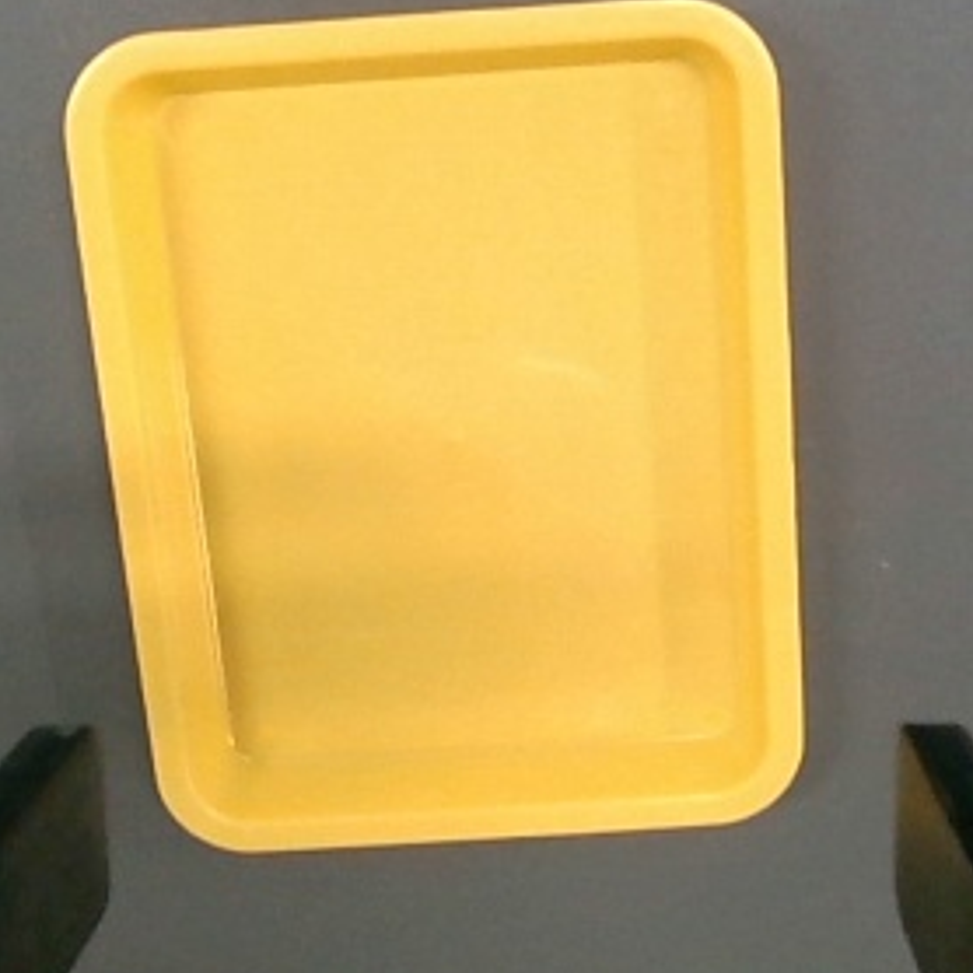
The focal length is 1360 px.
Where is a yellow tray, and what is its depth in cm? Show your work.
Position in the image: (449, 397)
Opposite edges: (416, 14), (471, 838)
Apparent size = sqrt((471 - 416)^2 + (838 - 14)^2) = 826 px
Real size: about 33.6 cm
Depth = focal length * real size / apparent size = 1360 * 33.6 / 826 = 55.3 cm
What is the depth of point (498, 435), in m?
0.554
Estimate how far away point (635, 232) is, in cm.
53.7
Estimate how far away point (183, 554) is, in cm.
54.8
